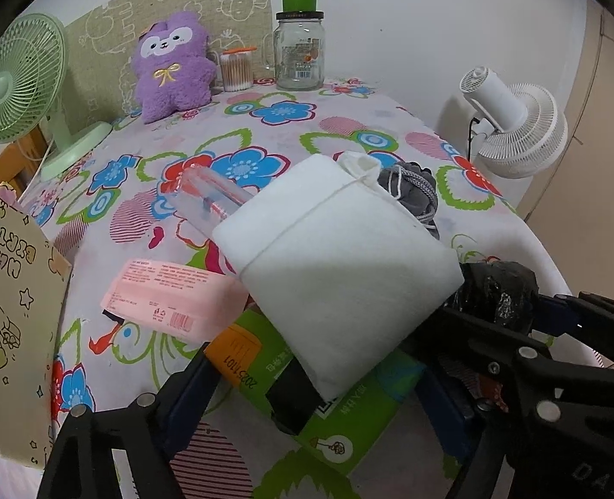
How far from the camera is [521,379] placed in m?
0.05

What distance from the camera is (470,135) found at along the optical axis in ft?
1.59

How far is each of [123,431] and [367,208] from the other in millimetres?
115

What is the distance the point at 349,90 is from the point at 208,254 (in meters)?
0.37

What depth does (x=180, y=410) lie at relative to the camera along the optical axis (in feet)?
0.21

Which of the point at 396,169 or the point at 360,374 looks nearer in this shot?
the point at 360,374

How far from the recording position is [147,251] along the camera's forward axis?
0.16m

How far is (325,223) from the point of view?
9.8cm

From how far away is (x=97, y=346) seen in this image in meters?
0.11

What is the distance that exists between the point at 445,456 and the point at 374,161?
0.14m

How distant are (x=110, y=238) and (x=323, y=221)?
0.575ft

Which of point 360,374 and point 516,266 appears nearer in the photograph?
point 360,374

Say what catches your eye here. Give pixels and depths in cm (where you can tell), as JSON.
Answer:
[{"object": "pink packet", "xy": [169, 301], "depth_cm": 12.3}, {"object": "clear plastic case", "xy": [208, 194]}, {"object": "white drawstring pouch", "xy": [336, 267], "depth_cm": 8.8}, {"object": "green box", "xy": [349, 422], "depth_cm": 7.4}, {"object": "black crinkled bag", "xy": [500, 288], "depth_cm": 8.9}]

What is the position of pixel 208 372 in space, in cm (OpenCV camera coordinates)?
(-3.9, 4.7, 9.0)

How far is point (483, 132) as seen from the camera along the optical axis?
47.2 cm

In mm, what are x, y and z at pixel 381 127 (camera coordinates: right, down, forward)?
(85, -143, 274)

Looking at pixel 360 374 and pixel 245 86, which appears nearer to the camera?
pixel 360 374

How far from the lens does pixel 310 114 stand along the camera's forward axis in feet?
0.96
